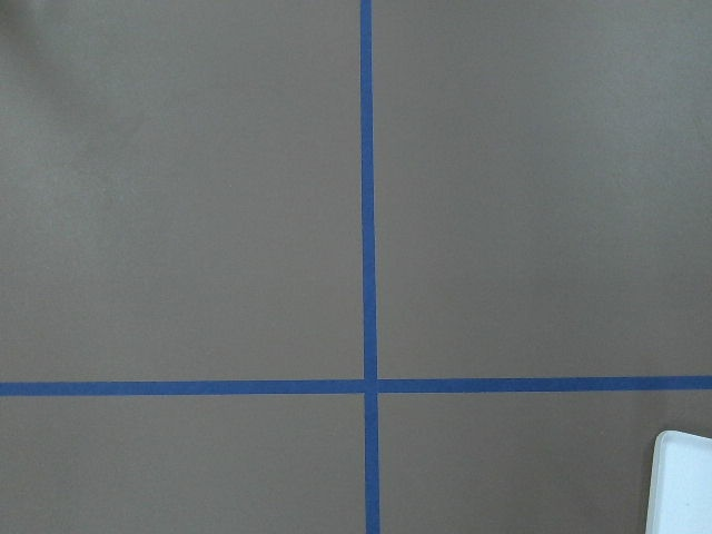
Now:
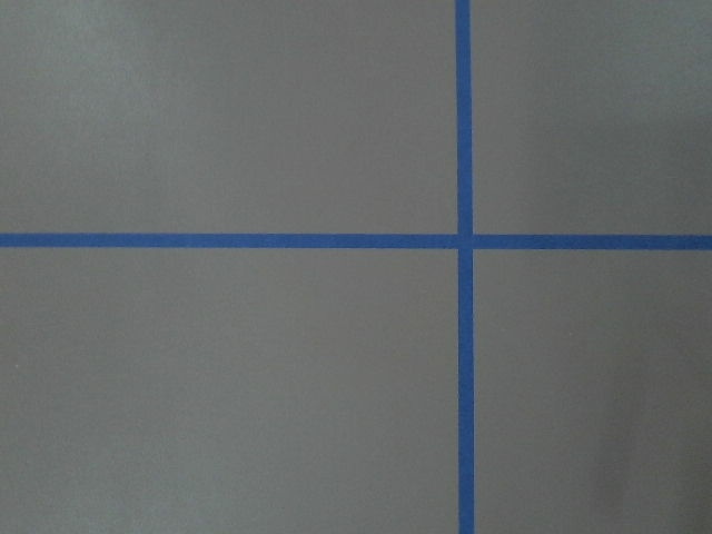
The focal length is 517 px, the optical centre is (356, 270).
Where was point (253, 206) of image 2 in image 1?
[180, 355]
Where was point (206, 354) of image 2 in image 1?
[129, 498]
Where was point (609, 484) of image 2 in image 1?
out of view
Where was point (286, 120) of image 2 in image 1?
[214, 279]
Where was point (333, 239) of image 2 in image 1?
[252, 385]
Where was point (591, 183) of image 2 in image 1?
[479, 331]
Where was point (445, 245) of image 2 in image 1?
[353, 389]
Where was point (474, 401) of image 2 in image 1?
out of view
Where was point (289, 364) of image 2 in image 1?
[208, 507]
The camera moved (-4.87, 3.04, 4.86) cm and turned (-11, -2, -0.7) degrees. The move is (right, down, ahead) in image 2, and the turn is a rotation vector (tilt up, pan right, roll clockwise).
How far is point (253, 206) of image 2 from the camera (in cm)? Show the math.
Match in image 1: (180, 355)
Lens distortion: small
Corrected for the turn = (180, 355) rotated by (11, 2, 0.7) degrees = (202, 253)
Disparity in x = 202 - 253 = -51 px
Pixels from centre = 202 - 356 = -154 px
Depth = (focal length * move right - pixels from centre * move ahead) / disparity = (517 * (-4.87) - (-154) * 4.86) / (-51) = (-2517.79 - (-748.44)) / (-51) = -1769.35 / (-51) = 34.7 cm
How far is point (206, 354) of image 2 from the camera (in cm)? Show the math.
Match in image 1: (129, 498)
Lens distortion: small
Corrected for the turn = (129, 498) rotated by (11, 2, 0.7) degrees = (161, 383)
Disparity in x = 161 - 206 = -45 px
Pixels from centre = 161 - 356 = -195 px
Depth = (focal length * move right - pixels from centre * move ahead) / disparity = (517 * (-4.87) - (-195) * 4.86) / (-45) = (-2517.79 - (-947.7)) / (-45) = -1570.09 / (-45) = 34.9 cm
